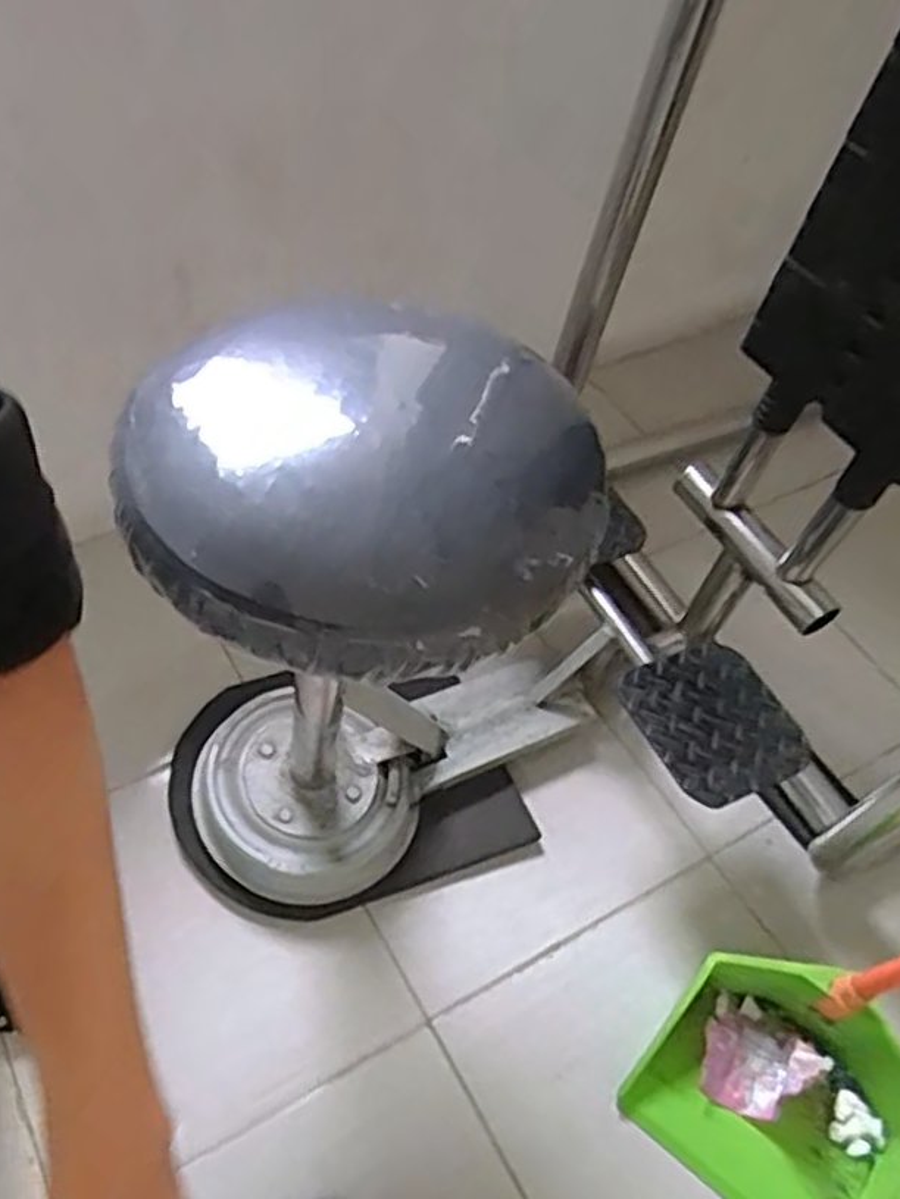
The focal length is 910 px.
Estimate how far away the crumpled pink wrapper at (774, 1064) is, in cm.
93.8
